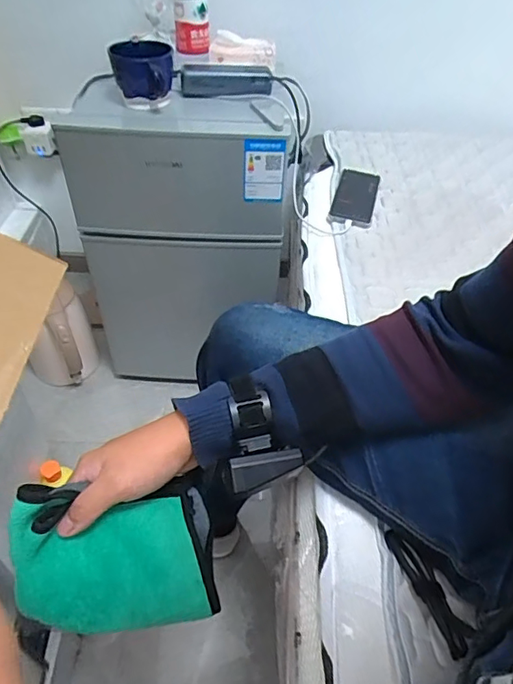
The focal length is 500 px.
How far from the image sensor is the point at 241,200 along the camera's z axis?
1013 millimetres

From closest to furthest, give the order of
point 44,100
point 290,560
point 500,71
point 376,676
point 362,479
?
point 376,676, point 362,479, point 290,560, point 500,71, point 44,100

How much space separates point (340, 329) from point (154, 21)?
0.837 metres

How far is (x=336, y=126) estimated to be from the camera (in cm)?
116.4

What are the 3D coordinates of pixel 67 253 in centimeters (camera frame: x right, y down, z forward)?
(-58.0, -27.3, 154.4)

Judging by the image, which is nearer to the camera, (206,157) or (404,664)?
(404,664)

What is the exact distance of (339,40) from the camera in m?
1.022

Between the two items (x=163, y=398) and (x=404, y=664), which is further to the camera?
(x=163, y=398)

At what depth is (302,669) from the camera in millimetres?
469

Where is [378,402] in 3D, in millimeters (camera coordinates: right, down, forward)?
(107, 53, 441)

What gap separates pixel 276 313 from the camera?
1.877 ft

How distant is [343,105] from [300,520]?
3.157 feet

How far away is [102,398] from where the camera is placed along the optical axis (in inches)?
48.61

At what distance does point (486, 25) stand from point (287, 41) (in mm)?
417

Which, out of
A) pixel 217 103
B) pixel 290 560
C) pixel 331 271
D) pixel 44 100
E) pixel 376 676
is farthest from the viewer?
pixel 44 100

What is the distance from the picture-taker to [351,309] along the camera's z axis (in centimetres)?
76.5

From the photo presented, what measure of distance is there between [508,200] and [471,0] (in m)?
0.415

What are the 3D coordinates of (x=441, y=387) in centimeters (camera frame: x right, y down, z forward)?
(16.0, 3.9, 43.2)

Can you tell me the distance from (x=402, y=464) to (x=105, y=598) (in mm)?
292

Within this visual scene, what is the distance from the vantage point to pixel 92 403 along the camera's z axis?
122.1 centimetres

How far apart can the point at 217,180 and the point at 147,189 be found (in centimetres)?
13.0

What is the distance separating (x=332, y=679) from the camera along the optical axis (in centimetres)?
44.0
